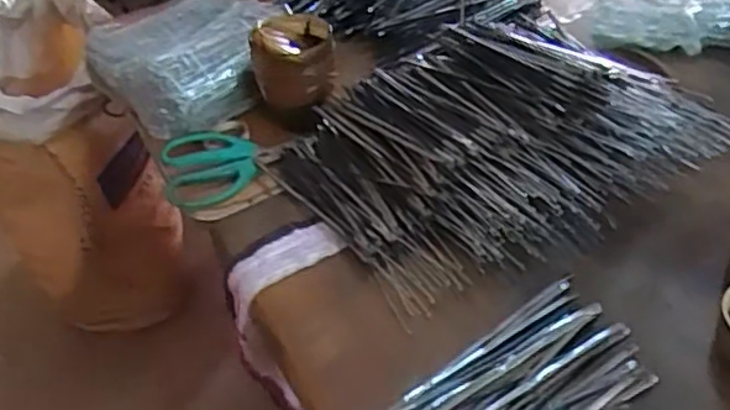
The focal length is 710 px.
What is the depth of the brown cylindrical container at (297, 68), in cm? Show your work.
Edges: (291, 14), (291, 110)
Actual span ≈ 10.1 cm
Span in the image = 110 − 14 = 96 px
Distance from the camera = focal length × actual span ÷ span in the image = 710 × 10.1 ÷ 96 = 74.7 cm
